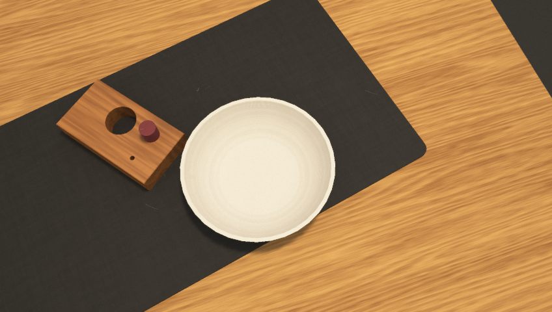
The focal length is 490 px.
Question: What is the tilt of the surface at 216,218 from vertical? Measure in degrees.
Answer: 40

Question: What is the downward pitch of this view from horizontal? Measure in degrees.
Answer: 67

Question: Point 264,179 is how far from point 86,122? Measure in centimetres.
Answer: 16.1

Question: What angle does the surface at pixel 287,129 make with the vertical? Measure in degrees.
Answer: 49

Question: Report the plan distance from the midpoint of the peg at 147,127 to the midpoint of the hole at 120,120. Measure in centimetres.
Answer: 3.1

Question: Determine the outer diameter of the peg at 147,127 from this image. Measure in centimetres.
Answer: 1.4

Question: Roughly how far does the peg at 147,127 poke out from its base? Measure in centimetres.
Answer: 1.3

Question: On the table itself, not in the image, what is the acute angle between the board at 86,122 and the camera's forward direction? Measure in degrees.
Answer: 52

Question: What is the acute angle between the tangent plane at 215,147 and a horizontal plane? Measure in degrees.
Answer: 37

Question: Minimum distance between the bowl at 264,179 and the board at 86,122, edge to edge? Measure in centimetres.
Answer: 1.3

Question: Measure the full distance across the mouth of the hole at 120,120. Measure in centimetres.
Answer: 2.7

